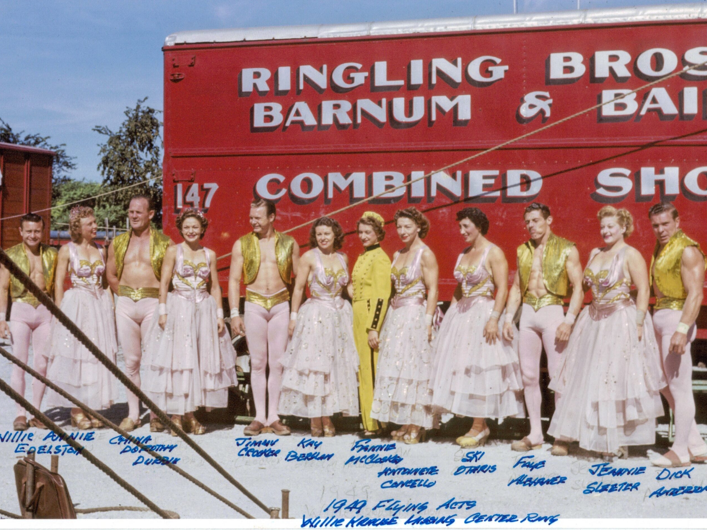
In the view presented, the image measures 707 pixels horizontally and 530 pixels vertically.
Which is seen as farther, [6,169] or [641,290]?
[6,169]

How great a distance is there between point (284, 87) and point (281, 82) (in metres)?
0.05

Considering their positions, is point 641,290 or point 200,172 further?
point 200,172

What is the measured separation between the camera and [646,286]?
4.62 metres

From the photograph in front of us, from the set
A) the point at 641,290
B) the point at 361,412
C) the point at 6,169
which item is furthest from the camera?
the point at 6,169

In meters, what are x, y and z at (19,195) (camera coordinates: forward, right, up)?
(13.14, -6.15, 1.28)

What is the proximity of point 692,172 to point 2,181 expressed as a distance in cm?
1175

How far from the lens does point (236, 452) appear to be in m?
5.03

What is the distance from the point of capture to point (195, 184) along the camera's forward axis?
19.1 ft

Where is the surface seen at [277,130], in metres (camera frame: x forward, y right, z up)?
(5.69, -0.60, 1.07)

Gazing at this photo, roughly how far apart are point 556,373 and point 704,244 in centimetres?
147

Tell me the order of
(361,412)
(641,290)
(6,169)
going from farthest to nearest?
1. (6,169)
2. (361,412)
3. (641,290)

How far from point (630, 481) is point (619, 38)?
311 centimetres

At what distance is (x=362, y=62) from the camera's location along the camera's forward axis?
5551 millimetres

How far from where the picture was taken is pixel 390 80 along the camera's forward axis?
551 centimetres

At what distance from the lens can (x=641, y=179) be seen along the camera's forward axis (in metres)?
5.24

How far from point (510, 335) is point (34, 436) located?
3600 millimetres

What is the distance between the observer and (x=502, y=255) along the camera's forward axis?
503 centimetres

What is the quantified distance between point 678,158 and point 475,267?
169 centimetres

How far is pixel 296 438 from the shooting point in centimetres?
536

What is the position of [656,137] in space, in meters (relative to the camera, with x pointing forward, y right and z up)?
(5.21, 2.21, 0.93)

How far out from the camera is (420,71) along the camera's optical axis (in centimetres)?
547
